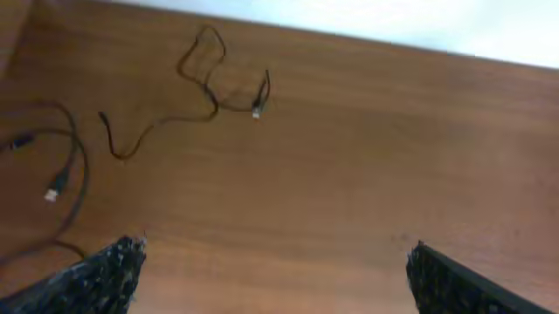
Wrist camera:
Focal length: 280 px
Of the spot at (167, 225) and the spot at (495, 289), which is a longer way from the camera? the spot at (167, 225)
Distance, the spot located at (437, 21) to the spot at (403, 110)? about 16.3 centimeters
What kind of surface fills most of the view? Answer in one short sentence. It is a flat, brown surface that looks like wood.
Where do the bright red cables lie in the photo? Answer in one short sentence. The cables are dark, not bright red, and they lie towards the left side of the photo.
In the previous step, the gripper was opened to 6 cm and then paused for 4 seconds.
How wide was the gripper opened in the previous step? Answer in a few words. 6 cm
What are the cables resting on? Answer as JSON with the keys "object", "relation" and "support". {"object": "cables", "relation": "on", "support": "brown wood-look surface"}
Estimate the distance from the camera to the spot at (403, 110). about 52.8 centimeters
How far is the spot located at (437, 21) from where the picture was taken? about 49.8 centimeters
